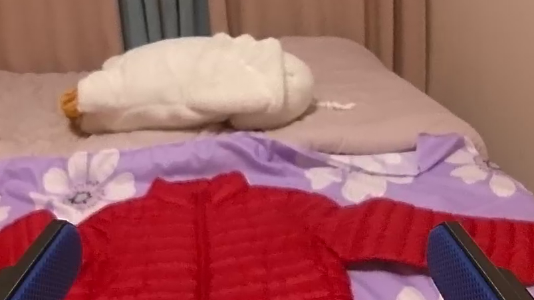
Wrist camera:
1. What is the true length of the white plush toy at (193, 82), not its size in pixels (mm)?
Approximately 526 mm.
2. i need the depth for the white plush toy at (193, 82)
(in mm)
I'd say 848 mm.
